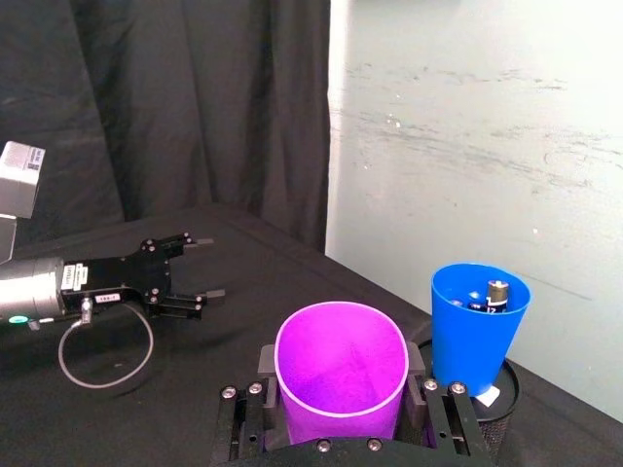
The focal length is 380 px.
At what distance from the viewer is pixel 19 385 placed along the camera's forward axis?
0.41 meters

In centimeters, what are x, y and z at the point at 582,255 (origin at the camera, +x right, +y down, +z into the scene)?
(44.6, 3.5, 62.3)

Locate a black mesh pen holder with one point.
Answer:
(504,389)

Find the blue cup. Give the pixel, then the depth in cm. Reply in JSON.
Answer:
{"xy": [479, 326], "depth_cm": 23.7}

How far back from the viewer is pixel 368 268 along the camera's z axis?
1.04m

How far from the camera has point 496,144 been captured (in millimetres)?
682

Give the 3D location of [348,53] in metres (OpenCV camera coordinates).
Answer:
(0.086, -0.418, 0.885)

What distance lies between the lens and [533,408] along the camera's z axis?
1.259 feet

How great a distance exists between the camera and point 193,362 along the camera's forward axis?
441mm

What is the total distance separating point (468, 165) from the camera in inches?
28.93

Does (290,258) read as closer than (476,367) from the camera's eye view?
No

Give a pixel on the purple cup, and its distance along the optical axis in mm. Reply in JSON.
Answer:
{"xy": [341, 374], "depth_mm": 173}

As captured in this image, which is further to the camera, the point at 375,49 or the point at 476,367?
the point at 375,49

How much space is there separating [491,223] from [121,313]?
65.3 centimetres

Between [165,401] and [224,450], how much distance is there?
318 mm

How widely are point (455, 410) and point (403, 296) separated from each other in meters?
0.86

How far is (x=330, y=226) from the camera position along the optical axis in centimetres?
111.0

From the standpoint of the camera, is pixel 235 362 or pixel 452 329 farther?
pixel 235 362

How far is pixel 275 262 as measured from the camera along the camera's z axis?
0.66 meters

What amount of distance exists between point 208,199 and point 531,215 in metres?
0.68
